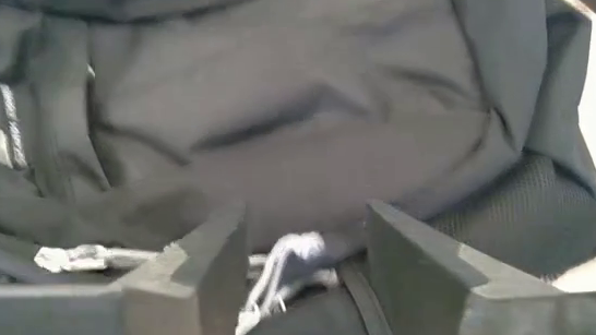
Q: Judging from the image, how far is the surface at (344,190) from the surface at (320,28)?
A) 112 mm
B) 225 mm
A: A)
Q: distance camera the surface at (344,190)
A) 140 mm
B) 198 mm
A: B)
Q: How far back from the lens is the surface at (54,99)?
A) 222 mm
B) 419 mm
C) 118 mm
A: A)
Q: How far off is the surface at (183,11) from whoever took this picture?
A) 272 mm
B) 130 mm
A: A)
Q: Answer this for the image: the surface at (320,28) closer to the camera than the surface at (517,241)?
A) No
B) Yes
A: A)
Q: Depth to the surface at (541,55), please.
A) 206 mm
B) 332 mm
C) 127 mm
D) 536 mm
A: A)
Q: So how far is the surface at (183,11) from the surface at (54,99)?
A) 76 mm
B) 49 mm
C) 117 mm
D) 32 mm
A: C)
